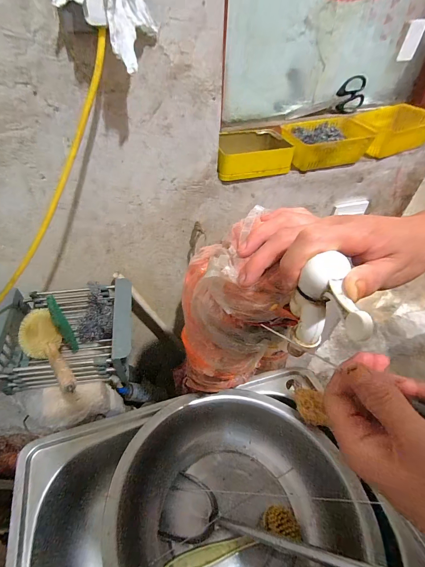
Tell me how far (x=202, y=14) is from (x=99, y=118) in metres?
0.190

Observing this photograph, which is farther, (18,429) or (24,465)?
(18,429)

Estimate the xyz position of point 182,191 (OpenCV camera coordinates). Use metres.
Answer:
(-0.065, -0.167, 0.544)

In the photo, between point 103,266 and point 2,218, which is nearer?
point 2,218

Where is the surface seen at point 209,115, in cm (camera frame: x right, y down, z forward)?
(-1.3, -26.6, 48.9)

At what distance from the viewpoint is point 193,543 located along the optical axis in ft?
1.191

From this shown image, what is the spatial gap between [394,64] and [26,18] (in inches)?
27.88

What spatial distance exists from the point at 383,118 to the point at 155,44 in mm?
549

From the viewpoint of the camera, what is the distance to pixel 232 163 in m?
0.547

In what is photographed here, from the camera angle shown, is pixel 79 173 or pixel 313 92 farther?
pixel 313 92

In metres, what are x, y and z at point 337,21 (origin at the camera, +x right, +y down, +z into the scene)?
(0.222, -0.476, 0.614)

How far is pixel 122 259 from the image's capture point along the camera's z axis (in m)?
0.583

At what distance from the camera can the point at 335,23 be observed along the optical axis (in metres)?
0.614

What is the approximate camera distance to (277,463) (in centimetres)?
46.4

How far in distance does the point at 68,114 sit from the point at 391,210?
2.400 feet

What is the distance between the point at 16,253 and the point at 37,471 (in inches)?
15.42

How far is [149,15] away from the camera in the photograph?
1.275 ft

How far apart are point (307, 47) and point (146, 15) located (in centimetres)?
37.2

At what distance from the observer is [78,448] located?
0.384m

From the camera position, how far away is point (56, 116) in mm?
412

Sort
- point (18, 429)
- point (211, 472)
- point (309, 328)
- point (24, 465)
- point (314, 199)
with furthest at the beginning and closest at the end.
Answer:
point (18, 429) > point (314, 199) > point (211, 472) > point (24, 465) > point (309, 328)

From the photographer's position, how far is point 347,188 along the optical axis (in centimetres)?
67.1

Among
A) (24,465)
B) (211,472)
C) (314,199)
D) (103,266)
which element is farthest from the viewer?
(314,199)
